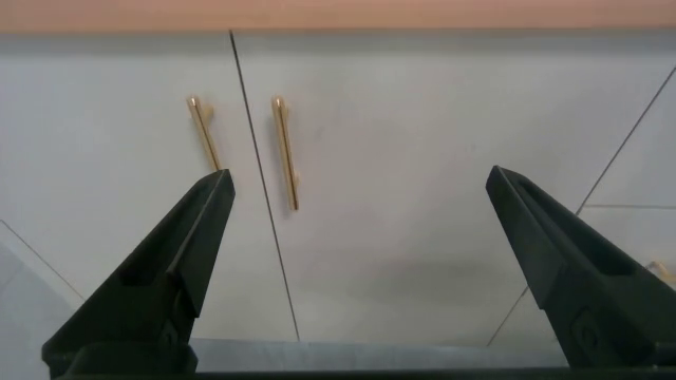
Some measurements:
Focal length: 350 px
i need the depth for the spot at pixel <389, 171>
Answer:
15.1 inches
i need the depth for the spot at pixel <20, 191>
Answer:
16.3 inches
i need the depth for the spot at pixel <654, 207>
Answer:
16.9 inches
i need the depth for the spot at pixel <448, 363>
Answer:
33.0 inches
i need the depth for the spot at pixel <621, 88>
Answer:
12.1 inches
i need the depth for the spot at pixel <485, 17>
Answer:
10.2 inches
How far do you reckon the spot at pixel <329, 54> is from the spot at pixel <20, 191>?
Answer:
16.4 inches
